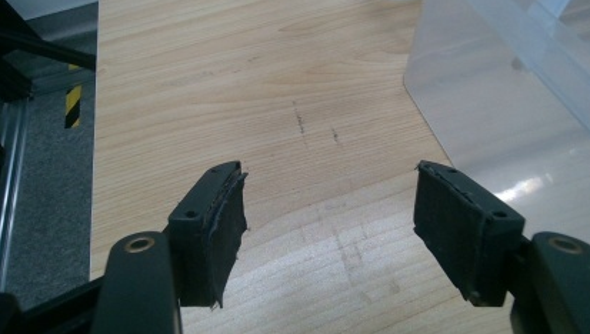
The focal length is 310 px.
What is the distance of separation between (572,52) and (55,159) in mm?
1218

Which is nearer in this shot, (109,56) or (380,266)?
(380,266)

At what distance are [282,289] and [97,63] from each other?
0.25 meters

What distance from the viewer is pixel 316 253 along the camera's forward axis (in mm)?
179

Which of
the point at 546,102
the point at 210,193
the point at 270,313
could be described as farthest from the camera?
the point at 270,313

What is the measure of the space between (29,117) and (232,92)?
120.2 centimetres

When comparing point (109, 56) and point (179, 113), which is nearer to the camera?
point (179, 113)

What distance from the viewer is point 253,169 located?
0.684 ft

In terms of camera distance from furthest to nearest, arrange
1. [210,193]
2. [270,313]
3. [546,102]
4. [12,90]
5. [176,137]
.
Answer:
[12,90]
[176,137]
[270,313]
[546,102]
[210,193]

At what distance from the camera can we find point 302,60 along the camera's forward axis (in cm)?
25.0

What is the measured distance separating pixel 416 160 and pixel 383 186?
0.03 metres

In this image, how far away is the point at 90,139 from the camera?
3.271 ft

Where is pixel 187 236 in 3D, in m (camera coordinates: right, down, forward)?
(-0.024, 0.015, 0.069)

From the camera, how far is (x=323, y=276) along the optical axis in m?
0.17

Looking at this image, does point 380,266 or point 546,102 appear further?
point 380,266

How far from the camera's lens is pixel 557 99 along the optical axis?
0.11 metres

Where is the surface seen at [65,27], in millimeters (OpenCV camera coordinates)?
(-916, -555, 1231)

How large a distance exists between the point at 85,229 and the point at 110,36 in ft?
2.50

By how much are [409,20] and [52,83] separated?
1321 mm

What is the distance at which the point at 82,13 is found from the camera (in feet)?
4.01

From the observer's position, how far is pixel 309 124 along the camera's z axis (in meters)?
0.22

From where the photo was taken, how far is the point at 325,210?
7.50 inches

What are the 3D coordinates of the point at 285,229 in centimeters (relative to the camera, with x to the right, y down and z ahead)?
(-0.6, 3.7, 18.7)
